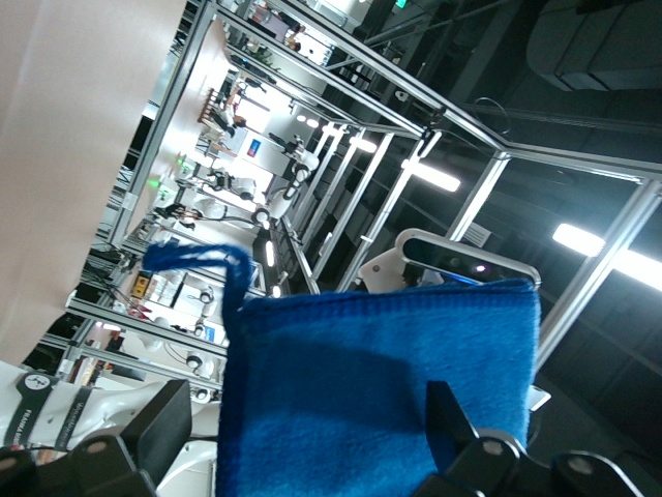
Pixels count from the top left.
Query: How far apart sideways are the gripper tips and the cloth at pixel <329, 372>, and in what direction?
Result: Right 0.9 cm.
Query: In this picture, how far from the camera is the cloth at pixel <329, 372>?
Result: Roughly 14.4 cm.
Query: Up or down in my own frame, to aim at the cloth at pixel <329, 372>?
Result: Up.
